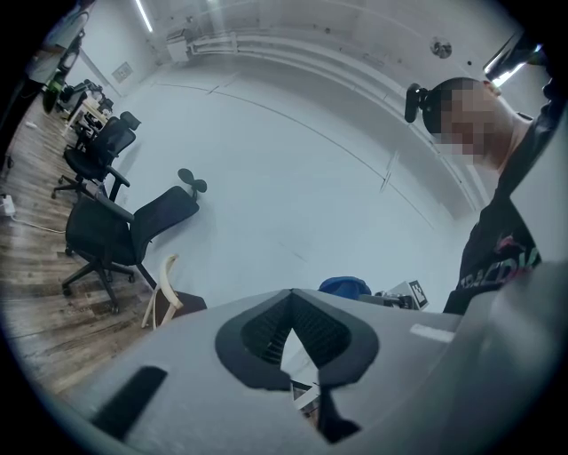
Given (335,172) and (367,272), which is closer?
(367,272)

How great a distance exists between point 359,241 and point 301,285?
0.567 metres

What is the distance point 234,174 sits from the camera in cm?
105.1

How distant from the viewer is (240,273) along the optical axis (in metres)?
0.936

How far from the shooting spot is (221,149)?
3.576ft

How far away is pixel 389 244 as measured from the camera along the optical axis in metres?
0.977

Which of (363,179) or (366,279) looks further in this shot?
(363,179)

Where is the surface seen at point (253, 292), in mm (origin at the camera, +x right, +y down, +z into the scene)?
(-248, 495, 915)

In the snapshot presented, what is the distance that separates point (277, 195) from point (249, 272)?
62.1 centimetres

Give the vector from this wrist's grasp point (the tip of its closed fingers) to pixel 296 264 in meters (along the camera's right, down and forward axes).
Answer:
(0.064, 0.227, 0.841)

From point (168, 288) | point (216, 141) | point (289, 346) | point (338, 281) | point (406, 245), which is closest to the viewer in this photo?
point (338, 281)

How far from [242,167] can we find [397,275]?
5.339 feet

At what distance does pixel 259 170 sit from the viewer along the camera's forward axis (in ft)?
3.470

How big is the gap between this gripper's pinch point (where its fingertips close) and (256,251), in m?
0.894

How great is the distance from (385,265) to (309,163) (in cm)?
106.9

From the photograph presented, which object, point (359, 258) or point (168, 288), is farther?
point (359, 258)

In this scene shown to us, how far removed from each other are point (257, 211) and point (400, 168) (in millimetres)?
1515

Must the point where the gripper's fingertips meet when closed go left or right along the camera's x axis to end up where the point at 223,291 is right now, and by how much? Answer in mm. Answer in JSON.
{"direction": "left", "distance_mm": 495}

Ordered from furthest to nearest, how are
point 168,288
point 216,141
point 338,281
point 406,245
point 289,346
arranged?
point 216,141 → point 406,245 → point 289,346 → point 168,288 → point 338,281

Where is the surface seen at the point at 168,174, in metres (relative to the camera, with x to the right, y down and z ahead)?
(-1.188, -0.512, 1.037)

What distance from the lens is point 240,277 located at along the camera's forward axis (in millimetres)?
931

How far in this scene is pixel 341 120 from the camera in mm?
1169

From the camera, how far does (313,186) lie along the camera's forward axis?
1.040 m

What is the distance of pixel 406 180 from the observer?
1.089 metres

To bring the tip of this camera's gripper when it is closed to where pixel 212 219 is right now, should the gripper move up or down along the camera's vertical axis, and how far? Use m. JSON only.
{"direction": "up", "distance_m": 0.107}

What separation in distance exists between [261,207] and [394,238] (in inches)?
45.70

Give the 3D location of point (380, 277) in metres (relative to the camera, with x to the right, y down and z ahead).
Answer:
(0.765, 0.427, 0.934)
